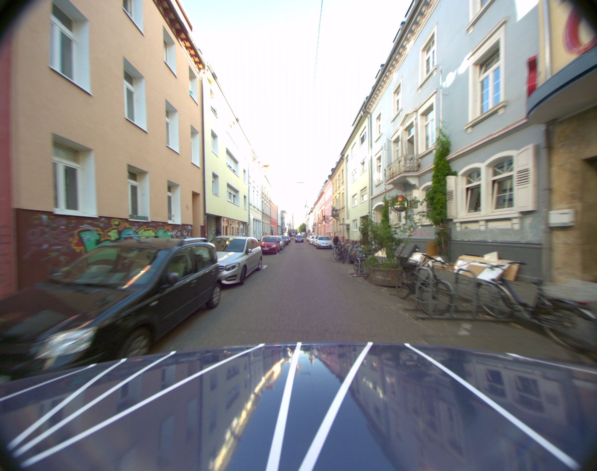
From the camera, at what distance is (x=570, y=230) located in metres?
4.67

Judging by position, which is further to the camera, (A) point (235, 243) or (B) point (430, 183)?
(B) point (430, 183)

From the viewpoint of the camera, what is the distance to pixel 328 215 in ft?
146

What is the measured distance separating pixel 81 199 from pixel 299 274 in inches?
279

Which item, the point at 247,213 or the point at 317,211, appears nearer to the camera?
the point at 247,213

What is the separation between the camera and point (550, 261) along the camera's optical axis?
16.6 ft

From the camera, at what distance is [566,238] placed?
4.80 m

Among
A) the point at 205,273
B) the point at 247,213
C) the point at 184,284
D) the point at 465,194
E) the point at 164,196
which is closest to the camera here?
the point at 184,284

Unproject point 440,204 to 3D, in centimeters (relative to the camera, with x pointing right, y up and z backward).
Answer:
(568, 134, -847)

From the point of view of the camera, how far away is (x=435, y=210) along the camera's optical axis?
8.64 m

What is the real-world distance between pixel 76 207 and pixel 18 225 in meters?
1.54

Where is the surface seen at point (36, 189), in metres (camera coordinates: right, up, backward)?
(-5.54, 1.02, -4.41)

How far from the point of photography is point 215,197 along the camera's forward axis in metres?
13.8

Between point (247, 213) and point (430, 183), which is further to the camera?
point (247, 213)

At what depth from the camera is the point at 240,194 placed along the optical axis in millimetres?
19794

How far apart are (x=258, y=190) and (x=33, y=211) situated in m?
26.2

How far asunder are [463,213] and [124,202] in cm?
1181

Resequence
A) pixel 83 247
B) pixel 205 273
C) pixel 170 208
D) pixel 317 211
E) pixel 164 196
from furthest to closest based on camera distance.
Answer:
pixel 317 211 → pixel 170 208 → pixel 164 196 → pixel 83 247 → pixel 205 273

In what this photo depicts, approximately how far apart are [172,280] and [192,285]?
1.11 feet

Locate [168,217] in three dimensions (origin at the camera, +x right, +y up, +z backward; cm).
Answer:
(-598, 92, -960)

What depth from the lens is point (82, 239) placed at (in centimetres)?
535

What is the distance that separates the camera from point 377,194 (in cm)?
1639

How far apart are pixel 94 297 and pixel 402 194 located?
44.2 feet
